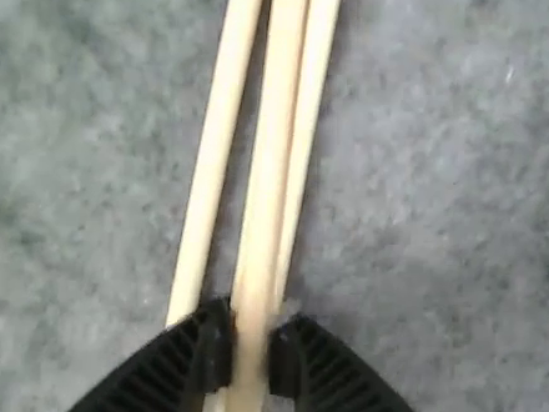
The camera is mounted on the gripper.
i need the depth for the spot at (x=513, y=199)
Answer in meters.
The camera is 0.113 meters from the spot at (x=513, y=199).
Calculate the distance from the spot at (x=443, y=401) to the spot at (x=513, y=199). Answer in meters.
I get 0.047 meters.
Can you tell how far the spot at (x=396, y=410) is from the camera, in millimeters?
93 millimeters from the camera.
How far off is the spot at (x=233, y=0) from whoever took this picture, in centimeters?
It's about 10.2 centimeters away.
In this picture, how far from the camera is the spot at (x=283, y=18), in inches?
It's 4.0 inches away.
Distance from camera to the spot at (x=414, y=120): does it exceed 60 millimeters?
Yes.
